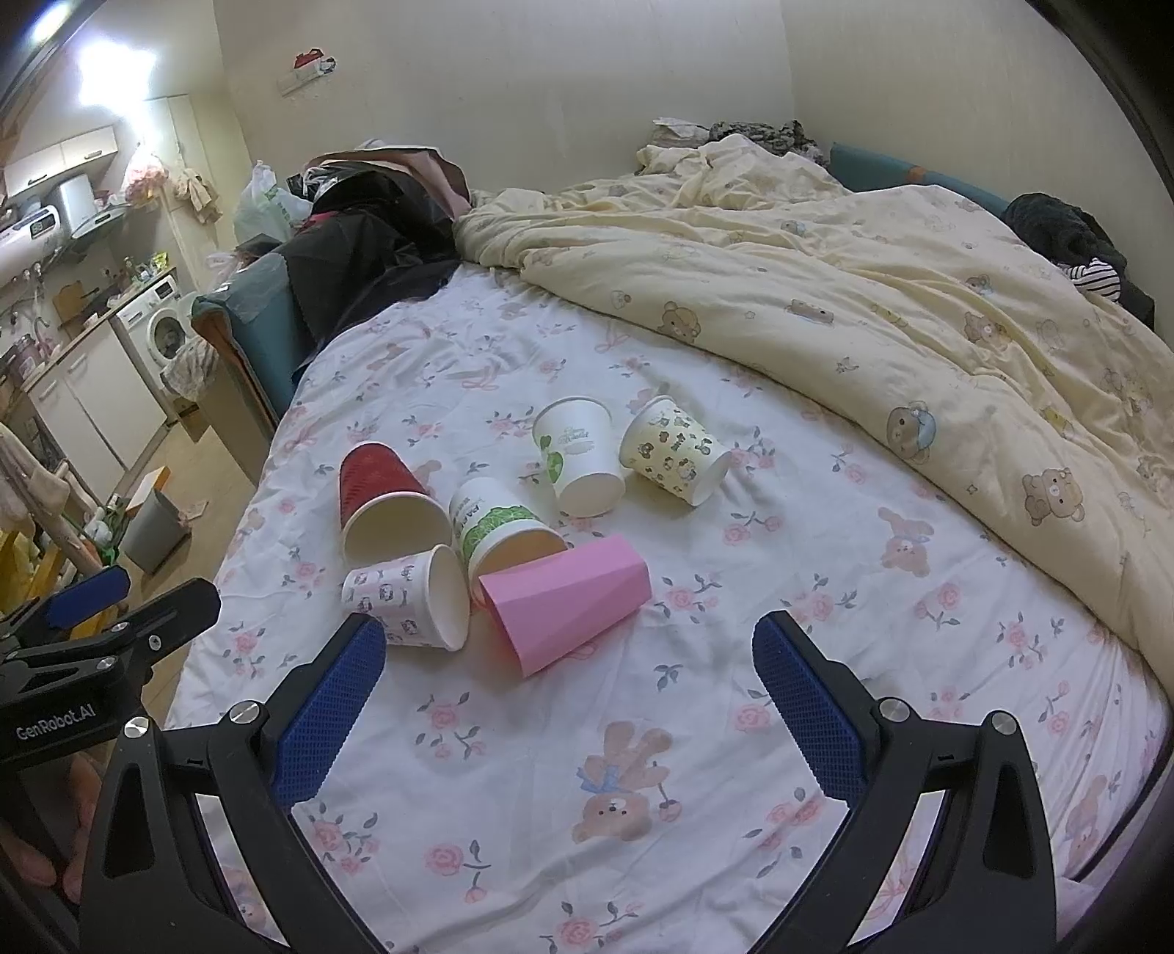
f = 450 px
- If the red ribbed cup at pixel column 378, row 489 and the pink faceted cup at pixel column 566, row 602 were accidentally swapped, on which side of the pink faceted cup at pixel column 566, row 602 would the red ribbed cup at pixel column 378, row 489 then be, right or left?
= right
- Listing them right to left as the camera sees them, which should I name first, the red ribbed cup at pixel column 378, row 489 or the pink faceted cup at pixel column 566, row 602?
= the pink faceted cup
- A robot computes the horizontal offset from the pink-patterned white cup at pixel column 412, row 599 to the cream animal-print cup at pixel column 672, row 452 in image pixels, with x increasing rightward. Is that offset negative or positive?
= positive
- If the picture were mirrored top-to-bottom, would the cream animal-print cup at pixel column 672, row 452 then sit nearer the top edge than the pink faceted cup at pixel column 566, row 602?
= no
